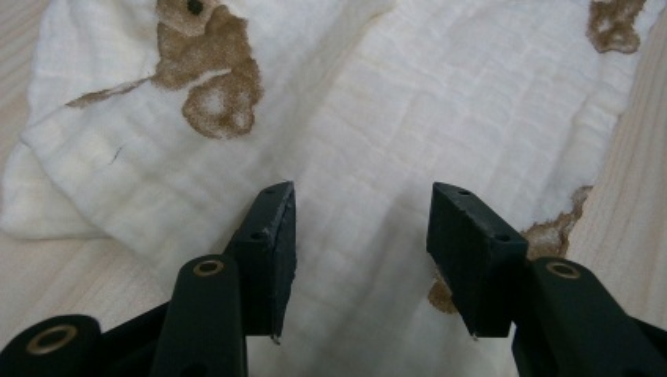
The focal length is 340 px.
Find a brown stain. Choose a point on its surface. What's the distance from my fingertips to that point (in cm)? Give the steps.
Where the fingertips would meet: at (362, 211), depth ≈ 11.4 cm
Brown stain: at (612, 35), depth ≈ 15.7 cm
Forward = object depth − fingertip depth = 15.7 − 11.4 = 4.3 cm
Right of the fingertips ≈ 12.0 cm
Down from the fingertips ≈ -7.9 cm
Straight-line distance = √(forward² + right² + down²) = √(4.3² + 12.0² + (-7.9)²) = 15.0 cm
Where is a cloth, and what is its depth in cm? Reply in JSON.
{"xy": [464, 93], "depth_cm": 13.9}
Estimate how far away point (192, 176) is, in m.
0.09
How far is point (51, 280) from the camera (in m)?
0.10
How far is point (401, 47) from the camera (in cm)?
14.6
